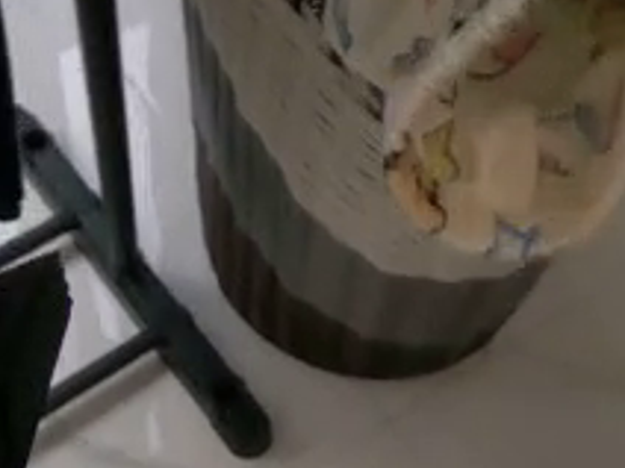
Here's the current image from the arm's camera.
(1) Need to know the nearer one: the point at <414, 278> or the point at <260, 304>. Use a full sentence.
Solution: Between the point at <414, 278> and the point at <260, 304>, the one that comes first in depth is the point at <414, 278>.
(2) How far is the point at <266, 36> from me, looking through this camera? Use a full sentence.
Solution: As far as I can tell, the point at <266, 36> is 52.0 cm from the camera.
(3) how far past the point at <255, 463> is the point at <617, 342>, depth-wise
Use a full sentence.
Solution: The point at <617, 342> is more remote from the camera than the point at <255, 463> by 12.1 cm.
(4) What's the spatial distance between the point at <260, 304> and the point at <414, 278>? Use a full sentence.
Solution: Measured in 3D, the distance from the point at <260, 304> to the point at <414, 278> is 24.5 cm.
(5) How far away does the point at <517, 437> sit from the point where this was shot? Use a full sentence.
Solution: The image puts the point at <517, 437> at a depth of 84.9 cm.
(6) Can you tell how far the point at <166, 463> is from the camera? Use a full sentence.
Solution: The distance from the camera to the point at <166, 463> comes out to 78.9 cm.
(7) Please determine how far apart the point at <166, 463> and the point at <517, 437> are. Use a full sentence.
Solution: Going straight from the point at <166, 463> to the point at <517, 437> covers 31.1 cm.
